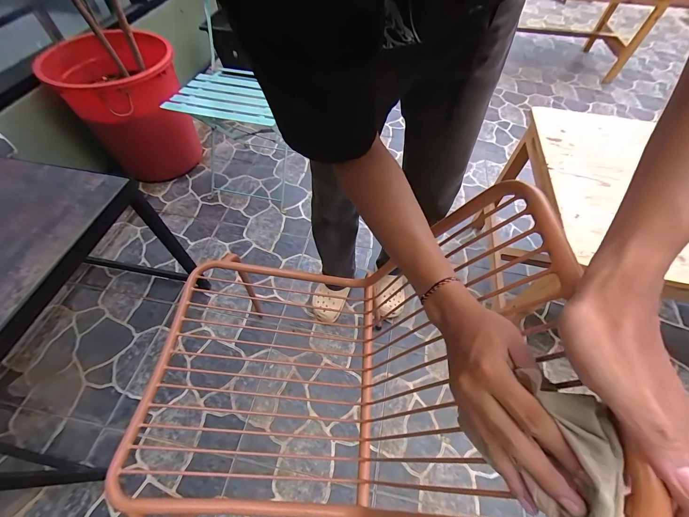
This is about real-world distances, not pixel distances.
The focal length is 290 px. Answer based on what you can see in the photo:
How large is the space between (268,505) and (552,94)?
8.920 feet

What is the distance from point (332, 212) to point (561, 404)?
2.106 ft

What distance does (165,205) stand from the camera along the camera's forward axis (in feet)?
4.495

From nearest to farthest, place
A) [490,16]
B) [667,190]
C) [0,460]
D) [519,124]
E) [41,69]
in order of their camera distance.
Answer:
[667,190], [490,16], [0,460], [41,69], [519,124]

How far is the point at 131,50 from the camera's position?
124.4 cm

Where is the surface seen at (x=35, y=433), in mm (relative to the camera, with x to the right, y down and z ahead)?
(-911, 515, 860)

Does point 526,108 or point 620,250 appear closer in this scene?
point 620,250

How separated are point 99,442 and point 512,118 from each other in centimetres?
251.7

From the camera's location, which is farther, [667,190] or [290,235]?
[290,235]

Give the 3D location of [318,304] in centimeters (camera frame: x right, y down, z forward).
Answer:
(-9.2, 16.7, 105.4)

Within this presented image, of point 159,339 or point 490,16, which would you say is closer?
point 490,16

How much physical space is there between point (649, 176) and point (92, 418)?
1.302m

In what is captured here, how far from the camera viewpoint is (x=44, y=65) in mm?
1067

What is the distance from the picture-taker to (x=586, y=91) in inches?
81.92

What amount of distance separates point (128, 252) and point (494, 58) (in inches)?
56.25

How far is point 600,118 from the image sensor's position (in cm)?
88.5

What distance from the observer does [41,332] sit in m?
0.988

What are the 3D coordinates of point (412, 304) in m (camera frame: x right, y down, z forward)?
(0.259, 0.173, 1.105)

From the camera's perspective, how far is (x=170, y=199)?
1384mm

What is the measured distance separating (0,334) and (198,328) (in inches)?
21.53

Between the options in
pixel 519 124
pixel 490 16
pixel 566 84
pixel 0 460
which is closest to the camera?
pixel 490 16

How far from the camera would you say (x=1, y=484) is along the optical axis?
1.798 ft

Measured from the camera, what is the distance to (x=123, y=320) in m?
1.060
